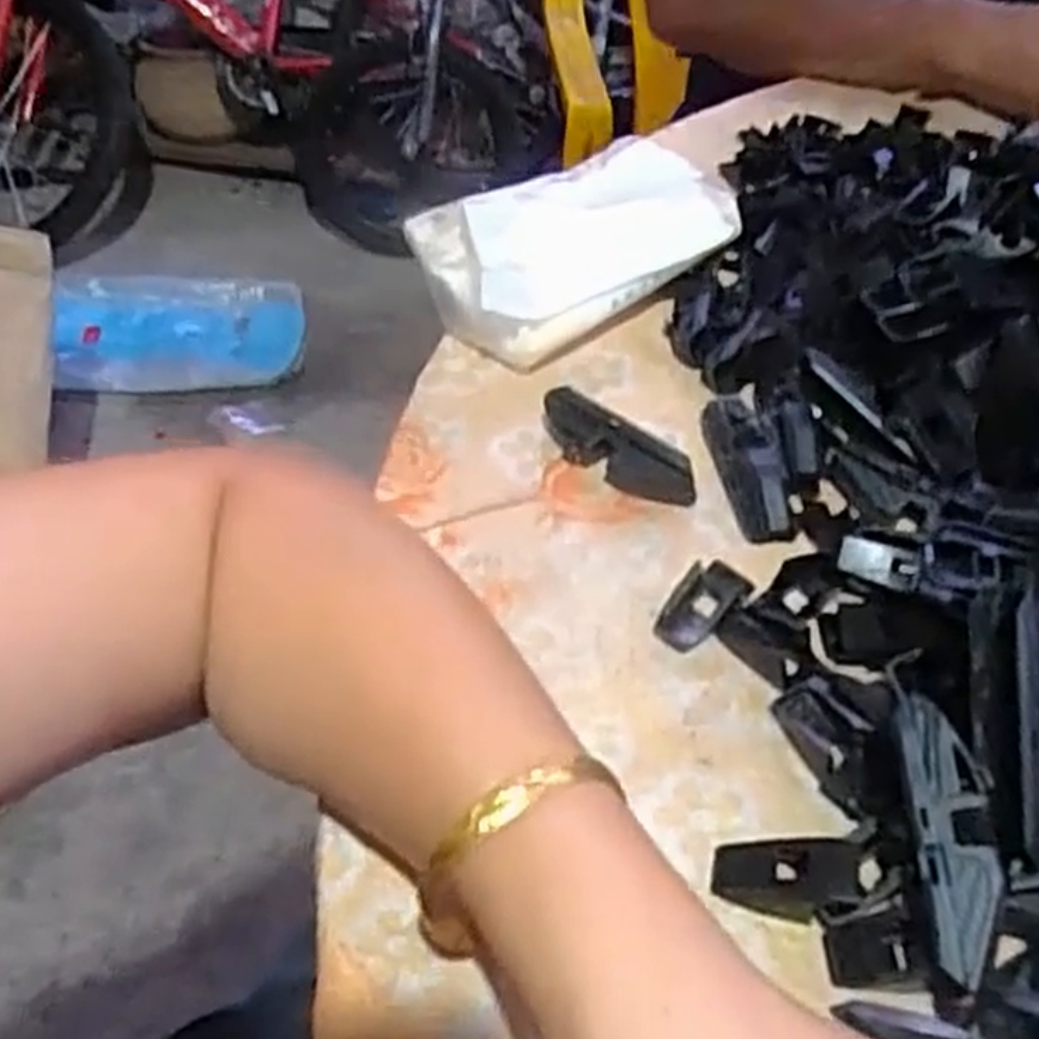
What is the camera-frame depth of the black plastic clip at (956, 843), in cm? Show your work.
Edge pixels: (920, 693), (970, 997)
Physical span across the line of sight ~ 8.3 cm
Apparent span = sqrt((970 - 920)**2 + (997 - 693)**2) = 308 px
Focal length ~ 1100 px
Distance = focal length * physical span / apparent span = 1100 * 8.3 / 308 = 29.6 cm
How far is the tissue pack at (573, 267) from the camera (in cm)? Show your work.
Edge pixels: (436, 310), (724, 184)
Physical span across the line of sight ~ 14.5 cm
Apparent span = sqrt((724 - 436)**2 + (310 - 184)**2) = 314 px
Distance = focal length * physical span / apparent span = 1100 * 14.5 / 314 = 50.8 cm
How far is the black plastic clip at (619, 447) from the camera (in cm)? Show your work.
Edge pixels: (543, 409), (696, 498)
Physical span across the line of sight ~ 7.0 cm
Apparent span = sqrt((696 - 543)**2 + (498 - 409)**2) = 177 px
Distance = focal length * physical span / apparent span = 1100 * 7.0 / 177 = 43.5 cm
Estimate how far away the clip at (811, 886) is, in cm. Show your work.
Edge pixels: (710, 887), (888, 875)
Physical span across the line of sight ~ 5.0 cm
Apparent span = sqrt((888 - 710)**2 + (887 - 875)**2) = 178 px
Distance = focal length * physical span / apparent span = 1100 * 5.0 / 178 = 30.9 cm
